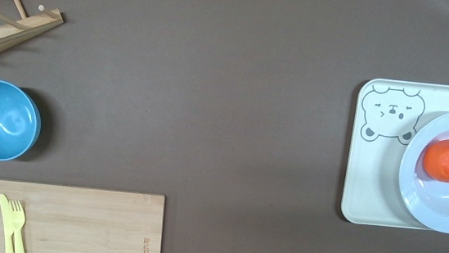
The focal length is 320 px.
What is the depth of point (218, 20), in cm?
55.8
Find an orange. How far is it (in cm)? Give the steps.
Position in the image: (440, 154)
Edge pixels: (439, 141), (439, 180)
Size in the image = 180 - 141 = 39 px
Physical size: about 6.8 cm
Depth = focal length * physical size / size in the image = 320 * 6.8 / 39 = 55.8 cm
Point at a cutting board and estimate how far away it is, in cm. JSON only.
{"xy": [101, 233], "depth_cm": 59.6}
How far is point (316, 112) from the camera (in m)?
0.578
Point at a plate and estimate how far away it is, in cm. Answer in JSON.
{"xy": [428, 197], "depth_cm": 59.0}
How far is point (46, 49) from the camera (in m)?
0.568
